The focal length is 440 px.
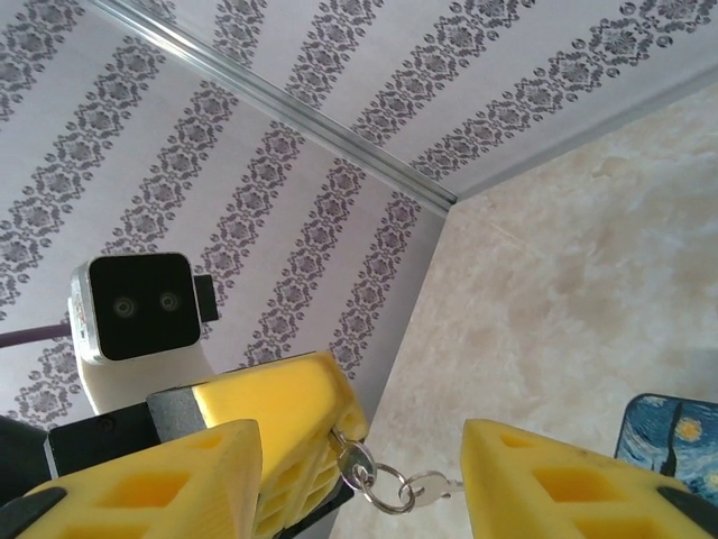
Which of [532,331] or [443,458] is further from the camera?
[443,458]

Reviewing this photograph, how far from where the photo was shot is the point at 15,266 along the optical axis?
63.7 cm

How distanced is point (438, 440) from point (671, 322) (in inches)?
12.26

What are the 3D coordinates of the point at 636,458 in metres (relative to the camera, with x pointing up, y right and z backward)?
(-0.109, 0.165, -0.259)

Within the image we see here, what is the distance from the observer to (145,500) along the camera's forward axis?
0.241 ft

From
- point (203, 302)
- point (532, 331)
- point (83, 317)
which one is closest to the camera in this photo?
point (83, 317)

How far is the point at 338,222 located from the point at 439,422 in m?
0.41

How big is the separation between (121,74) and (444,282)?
635mm

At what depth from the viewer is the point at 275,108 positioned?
0.80 meters

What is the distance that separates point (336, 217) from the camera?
0.83m

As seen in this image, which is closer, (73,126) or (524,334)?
(524,334)

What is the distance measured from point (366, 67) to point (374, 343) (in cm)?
46.9

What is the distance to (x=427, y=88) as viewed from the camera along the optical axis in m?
0.65

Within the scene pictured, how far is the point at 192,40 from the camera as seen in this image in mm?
743

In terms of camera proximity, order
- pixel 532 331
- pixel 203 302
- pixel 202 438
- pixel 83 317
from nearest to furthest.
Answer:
pixel 202 438 → pixel 83 317 → pixel 203 302 → pixel 532 331

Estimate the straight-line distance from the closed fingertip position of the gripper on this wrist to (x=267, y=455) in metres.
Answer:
0.04

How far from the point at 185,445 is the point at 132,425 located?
0.10m

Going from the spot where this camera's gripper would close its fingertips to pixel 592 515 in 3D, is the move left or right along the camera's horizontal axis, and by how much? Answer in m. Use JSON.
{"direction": "right", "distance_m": 0.031}

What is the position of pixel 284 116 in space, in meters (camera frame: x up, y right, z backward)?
(0.289, -0.137, -0.807)

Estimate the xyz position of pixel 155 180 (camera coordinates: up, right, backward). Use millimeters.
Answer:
(155, -335, -722)

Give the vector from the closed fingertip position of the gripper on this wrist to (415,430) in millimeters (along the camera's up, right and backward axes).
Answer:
(-184, 79, -526)

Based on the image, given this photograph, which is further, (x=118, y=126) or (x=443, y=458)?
(x=118, y=126)

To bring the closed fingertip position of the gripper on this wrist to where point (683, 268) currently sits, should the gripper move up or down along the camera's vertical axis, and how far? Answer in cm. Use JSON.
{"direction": "up", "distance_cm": 4.0}

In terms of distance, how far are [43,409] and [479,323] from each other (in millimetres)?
636

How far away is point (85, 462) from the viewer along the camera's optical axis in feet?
0.47

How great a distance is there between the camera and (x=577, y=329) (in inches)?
17.38

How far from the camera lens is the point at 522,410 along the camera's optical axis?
459 millimetres
